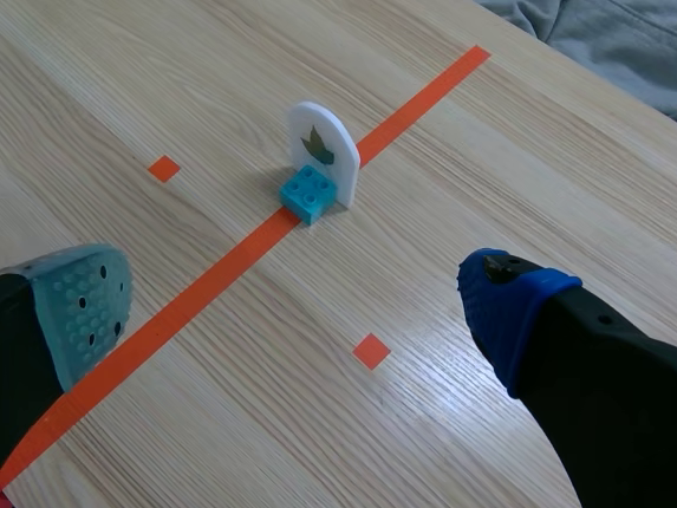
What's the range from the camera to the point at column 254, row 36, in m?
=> 0.453 metres
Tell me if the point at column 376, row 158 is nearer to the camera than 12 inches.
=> Nope
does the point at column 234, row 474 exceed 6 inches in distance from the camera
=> Yep
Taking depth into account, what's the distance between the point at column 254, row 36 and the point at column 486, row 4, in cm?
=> 37.2 centimetres
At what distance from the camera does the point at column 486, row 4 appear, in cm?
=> 64.2 centimetres
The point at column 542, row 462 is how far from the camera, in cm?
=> 29.9 centimetres
